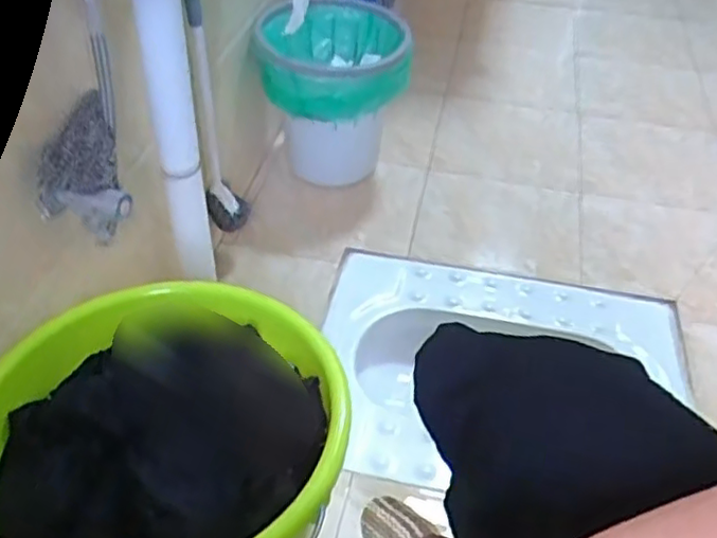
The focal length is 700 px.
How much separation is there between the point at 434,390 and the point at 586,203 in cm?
100.5

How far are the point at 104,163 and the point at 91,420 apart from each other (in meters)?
0.258

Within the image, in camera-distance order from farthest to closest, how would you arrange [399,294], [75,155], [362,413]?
[399,294] > [362,413] > [75,155]

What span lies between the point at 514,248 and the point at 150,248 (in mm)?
624

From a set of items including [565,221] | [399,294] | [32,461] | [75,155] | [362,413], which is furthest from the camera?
[565,221]

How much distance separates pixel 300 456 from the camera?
0.599 meters

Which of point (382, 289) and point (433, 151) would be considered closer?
point (382, 289)

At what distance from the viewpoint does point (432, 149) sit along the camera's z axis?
136.6 centimetres

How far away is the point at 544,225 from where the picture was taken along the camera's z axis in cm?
128.8

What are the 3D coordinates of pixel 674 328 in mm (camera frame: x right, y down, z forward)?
(498, 94, 1094)

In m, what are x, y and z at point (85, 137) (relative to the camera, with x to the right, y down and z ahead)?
(-0.264, -0.127, 0.683)

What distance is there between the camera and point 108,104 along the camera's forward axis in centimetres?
69.5

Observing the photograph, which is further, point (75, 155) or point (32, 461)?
point (75, 155)

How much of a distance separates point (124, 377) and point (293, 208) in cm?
68.0

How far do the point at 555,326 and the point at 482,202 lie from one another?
11.36 inches

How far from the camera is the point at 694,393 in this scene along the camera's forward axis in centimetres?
103.2

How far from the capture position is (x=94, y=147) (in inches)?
27.03

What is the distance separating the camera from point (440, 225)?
4.067 ft

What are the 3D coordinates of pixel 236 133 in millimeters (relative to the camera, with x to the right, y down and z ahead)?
(-217, -241, 1253)

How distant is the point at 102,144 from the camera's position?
2.269 ft

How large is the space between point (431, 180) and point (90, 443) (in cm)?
85.3

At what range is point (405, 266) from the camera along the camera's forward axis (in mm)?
1199

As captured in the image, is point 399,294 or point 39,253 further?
point 399,294
